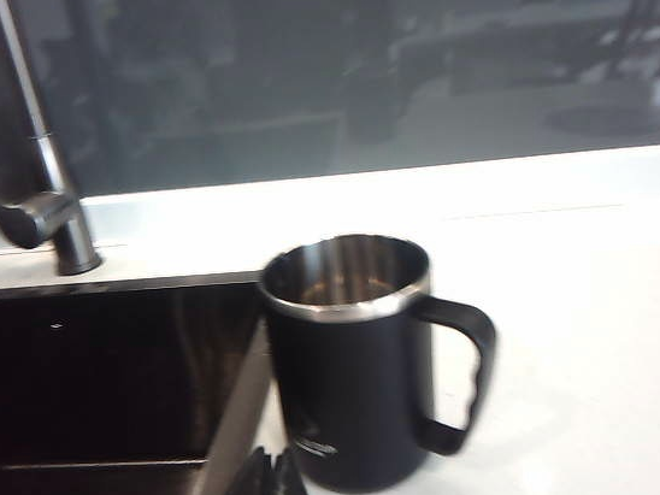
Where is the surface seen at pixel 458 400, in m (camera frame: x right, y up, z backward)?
(0.077, -0.092, -0.330)

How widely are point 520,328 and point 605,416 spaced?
9.8 cm

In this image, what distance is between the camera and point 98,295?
1.671 feet

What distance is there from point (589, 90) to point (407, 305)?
1.440 feet

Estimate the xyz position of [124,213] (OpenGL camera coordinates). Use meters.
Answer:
(-0.235, 0.038, -0.628)

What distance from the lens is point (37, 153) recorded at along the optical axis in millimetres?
543

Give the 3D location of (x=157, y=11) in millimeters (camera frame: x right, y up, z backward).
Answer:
(-174, 238, -560)

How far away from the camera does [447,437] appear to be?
264 mm

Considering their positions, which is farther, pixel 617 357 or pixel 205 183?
pixel 205 183

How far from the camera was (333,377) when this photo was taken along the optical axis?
0.241 meters

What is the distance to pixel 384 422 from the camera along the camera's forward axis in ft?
0.826

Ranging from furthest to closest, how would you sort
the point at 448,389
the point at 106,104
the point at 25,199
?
the point at 106,104, the point at 25,199, the point at 448,389

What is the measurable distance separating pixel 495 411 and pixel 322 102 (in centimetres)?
38.0

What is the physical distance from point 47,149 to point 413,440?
467mm

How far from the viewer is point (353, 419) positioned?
249 millimetres

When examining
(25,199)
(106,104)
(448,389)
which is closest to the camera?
(448,389)

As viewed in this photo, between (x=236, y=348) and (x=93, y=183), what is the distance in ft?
0.923

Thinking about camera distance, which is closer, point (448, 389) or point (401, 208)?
point (448, 389)

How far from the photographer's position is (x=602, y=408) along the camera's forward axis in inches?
12.26

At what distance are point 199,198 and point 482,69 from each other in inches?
12.99

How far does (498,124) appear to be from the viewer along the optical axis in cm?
58.2

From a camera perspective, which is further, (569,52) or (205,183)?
(205,183)

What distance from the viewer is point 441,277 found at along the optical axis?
481 millimetres
